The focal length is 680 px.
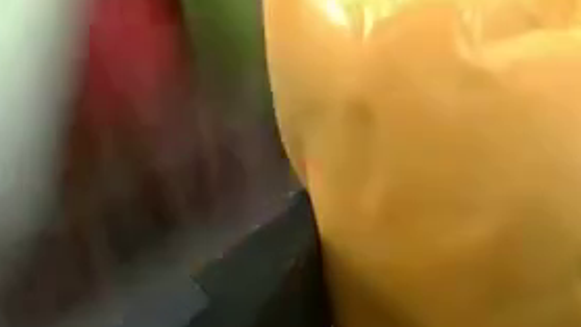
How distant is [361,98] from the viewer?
0.08 m

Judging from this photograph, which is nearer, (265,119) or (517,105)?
(517,105)

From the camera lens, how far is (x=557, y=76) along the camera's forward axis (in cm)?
7.3

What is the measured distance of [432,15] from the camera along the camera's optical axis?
7.5 cm

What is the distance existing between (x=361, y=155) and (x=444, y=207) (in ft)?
0.04

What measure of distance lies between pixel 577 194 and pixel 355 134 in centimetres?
2.7

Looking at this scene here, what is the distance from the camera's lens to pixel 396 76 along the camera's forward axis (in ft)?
0.25

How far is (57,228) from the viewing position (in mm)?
283

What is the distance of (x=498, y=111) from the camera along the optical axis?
7.4cm

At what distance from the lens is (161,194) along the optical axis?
0.28m

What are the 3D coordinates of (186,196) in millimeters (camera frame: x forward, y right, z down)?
(278, -38, 12)

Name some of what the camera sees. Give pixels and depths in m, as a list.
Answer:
- lumpy orange-yellow fruit (465, 142): 0.075 m

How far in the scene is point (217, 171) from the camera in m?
0.28

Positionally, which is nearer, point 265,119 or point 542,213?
point 542,213

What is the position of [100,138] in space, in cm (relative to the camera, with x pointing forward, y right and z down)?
(29.2, -7.4, -1.1)
